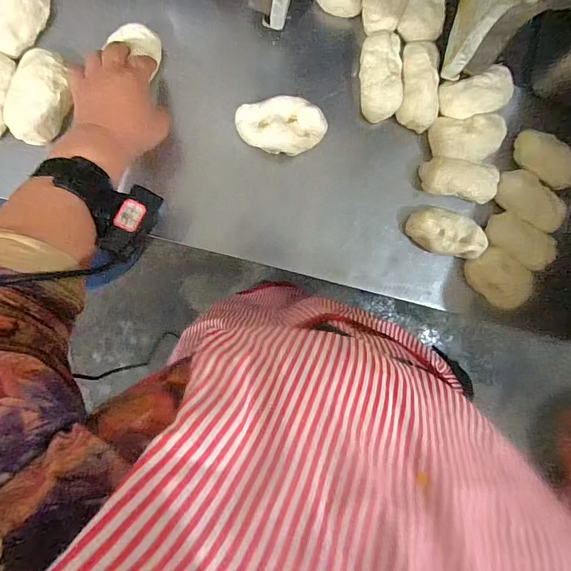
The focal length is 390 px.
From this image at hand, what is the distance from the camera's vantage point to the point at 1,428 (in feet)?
0.571

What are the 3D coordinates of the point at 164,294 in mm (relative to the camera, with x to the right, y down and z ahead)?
(-393, 29, 1268)

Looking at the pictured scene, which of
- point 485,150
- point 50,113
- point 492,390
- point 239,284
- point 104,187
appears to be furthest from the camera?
point 492,390

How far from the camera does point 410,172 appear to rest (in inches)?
19.41

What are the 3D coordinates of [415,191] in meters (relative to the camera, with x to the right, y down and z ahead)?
(0.168, -0.122, 0.496)

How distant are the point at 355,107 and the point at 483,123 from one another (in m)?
0.156

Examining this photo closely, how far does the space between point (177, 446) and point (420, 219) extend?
15.88 inches

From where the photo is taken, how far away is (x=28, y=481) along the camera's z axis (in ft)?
0.499

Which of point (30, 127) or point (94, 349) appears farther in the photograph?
point (94, 349)

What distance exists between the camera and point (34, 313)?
290 millimetres

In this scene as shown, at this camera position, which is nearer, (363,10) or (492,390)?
(363,10)

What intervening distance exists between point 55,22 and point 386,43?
0.389 metres

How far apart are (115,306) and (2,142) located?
855 mm

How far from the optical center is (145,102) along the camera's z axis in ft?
1.269

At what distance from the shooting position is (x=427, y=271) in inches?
19.97

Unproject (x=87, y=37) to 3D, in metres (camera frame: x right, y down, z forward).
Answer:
(-0.236, -0.298, 0.455)

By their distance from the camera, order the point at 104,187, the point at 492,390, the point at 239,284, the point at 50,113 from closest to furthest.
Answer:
the point at 104,187 < the point at 50,113 < the point at 239,284 < the point at 492,390

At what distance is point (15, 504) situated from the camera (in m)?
0.144

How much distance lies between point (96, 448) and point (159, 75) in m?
0.443

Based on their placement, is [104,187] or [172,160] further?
[172,160]

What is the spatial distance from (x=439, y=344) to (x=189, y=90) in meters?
1.193

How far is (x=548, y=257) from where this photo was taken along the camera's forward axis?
1.589ft

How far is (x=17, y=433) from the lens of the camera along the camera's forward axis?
0.175 meters
